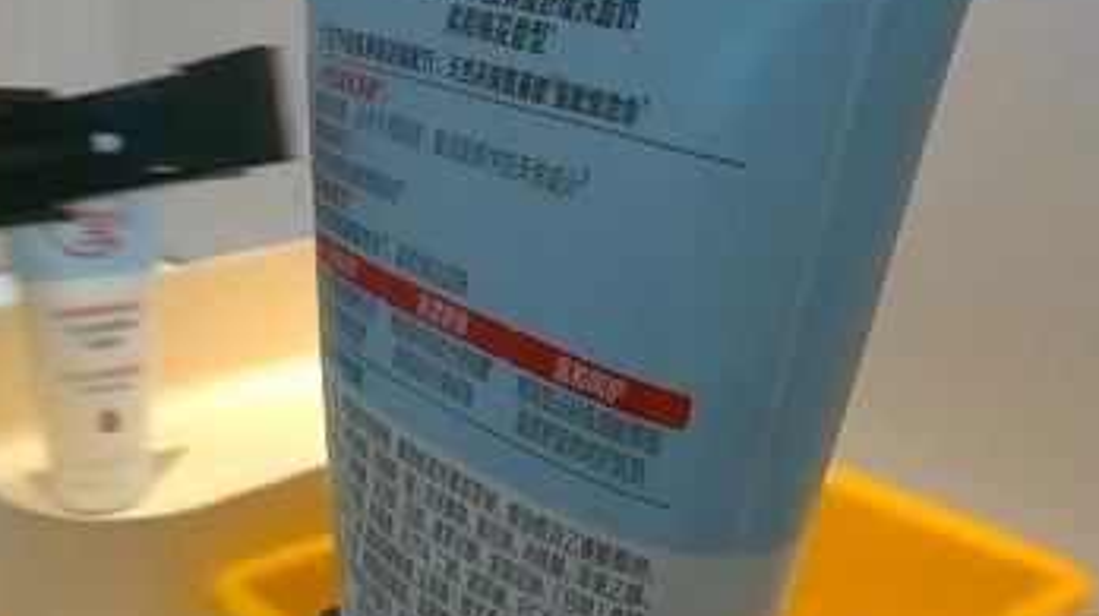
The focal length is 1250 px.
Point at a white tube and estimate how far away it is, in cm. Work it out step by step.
Pixel: (83, 266)
Endpoints: (33, 356), (150, 356)
Span in pixels = 150 − 33 = 117 px
Physical span ≈ 5.1 cm
Distance from the camera = focal length × physical span / span in pixels = 1250 × 5.1 / 117 = 54.5 cm
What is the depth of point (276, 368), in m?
0.736
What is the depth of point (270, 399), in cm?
71.7
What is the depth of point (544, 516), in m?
0.109
